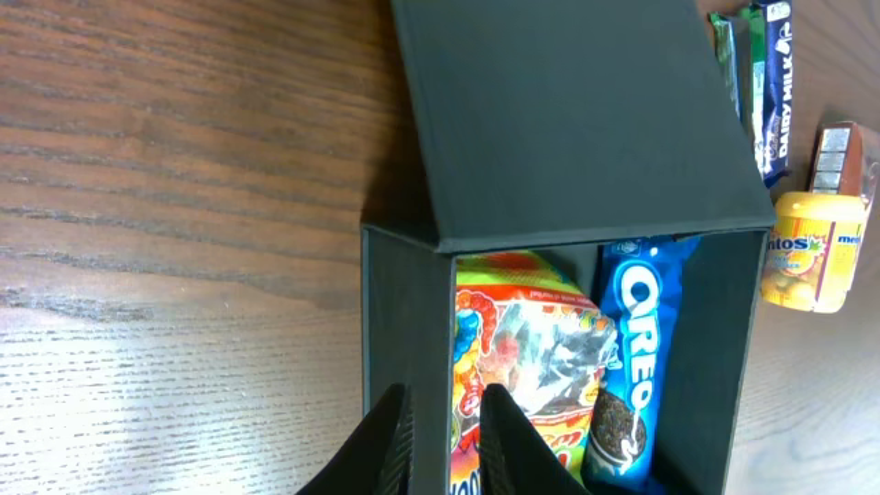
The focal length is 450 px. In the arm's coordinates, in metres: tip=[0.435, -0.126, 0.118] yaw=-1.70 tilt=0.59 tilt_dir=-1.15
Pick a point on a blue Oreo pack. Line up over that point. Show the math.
Blue Oreo pack: at (642, 261)
Where the gripper would land: (303, 282)
Gap right in the image ≈ 0.185 m
Gap up in the image ≈ 0.000 m
Image right, in the arm's axes = (cos(yaw), sin(yaw)) = (cos(-1.70), sin(-1.70)) = (-0.129, -0.992)
Image up, in the arm's axes = (-sin(yaw), cos(yaw)) = (0.992, -0.129)
Move = gap right × image right + gap up × image up = 0.185 × (-0.129, -0.992) + 0.000 × (0.992, -0.129) = (-0.024, -0.184) m
Target = tip + move = (0.435, -0.126) + (-0.024, -0.184) = (0.411, -0.310) m
Distance to move = √((-0.024)² + (-0.184)²) = 0.186 m
Lined up already (within 0.02 m)? 0.186 ≥ 0.02, so no
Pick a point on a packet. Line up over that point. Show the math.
Packet: at (536, 336)
Where the gripper would land: (303, 282)
Gap right in the image ≈ 0.106 m
Gap up in the image ≈ -0.032 m
Image right, in the arm's axes = (cos(yaw), sin(yaw)) = (cos(-1.70), sin(-1.70)) = (-0.129, -0.992)
Image up, in the arm's axes = (-sin(yaw), cos(yaw)) = (0.992, -0.129)
Move = gap right × image right + gap up × image up = 0.106 × (-0.129, -0.992) + (-0.032) × (0.992, -0.129) = (-0.045, -0.101) m
Target = tip + move = (0.435, -0.126) + (-0.045, -0.101) = (0.390, -0.227) m
Distance to move = √((-0.045)² + (-0.101)²) = 0.111 m
Lined up already (within 0.02 m)? 0.111 ≥ 0.02, so no
